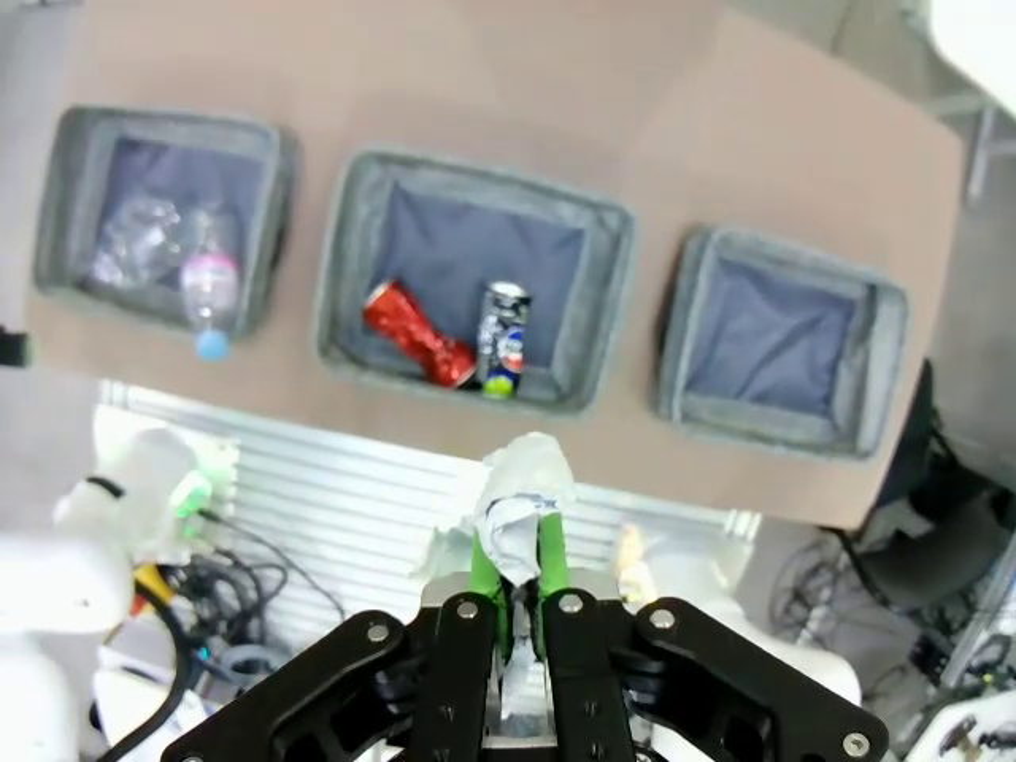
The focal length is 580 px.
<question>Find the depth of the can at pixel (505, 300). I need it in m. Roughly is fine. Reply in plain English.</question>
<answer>Measured from the camera, the can at pixel (505, 300) is 0.57 meters away.</answer>
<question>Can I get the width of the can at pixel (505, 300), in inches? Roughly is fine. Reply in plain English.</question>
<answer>The real-world width of the can at pixel (505, 300) is close to 2 inches.</answer>
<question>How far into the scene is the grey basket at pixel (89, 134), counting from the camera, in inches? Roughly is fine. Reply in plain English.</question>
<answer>The range from the camera to the grey basket at pixel (89, 134) is 20 inches.</answer>
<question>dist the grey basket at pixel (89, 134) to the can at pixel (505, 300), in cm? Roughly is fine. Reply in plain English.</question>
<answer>Going straight from the grey basket at pixel (89, 134) to the can at pixel (505, 300) covers 53 centimeters.</answer>
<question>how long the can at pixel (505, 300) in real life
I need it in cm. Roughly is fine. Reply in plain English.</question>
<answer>The longest side of the can at pixel (505, 300) is approximately 11 centimeters.</answer>
